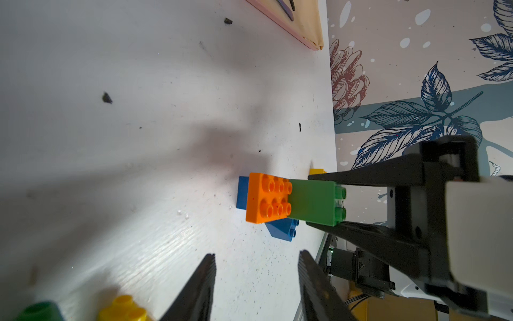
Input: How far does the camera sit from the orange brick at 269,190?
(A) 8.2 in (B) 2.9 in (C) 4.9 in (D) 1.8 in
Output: C
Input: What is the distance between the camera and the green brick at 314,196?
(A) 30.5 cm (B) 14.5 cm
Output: B
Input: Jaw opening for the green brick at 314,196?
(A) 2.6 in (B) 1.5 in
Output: B
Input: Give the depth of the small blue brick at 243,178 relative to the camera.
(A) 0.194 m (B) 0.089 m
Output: A
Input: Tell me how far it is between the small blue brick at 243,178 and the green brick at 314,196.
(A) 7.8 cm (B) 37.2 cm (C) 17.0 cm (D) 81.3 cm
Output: A
